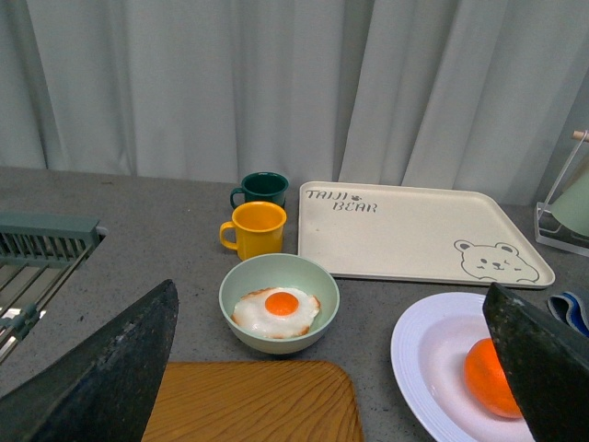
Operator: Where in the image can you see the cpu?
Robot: The camera can't see the cpu from here.
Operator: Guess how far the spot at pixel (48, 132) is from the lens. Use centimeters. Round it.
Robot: It's about 72 centimeters away.
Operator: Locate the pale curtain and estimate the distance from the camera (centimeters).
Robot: (276, 83), 63 centimeters
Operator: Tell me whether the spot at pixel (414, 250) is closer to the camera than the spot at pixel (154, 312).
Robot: No
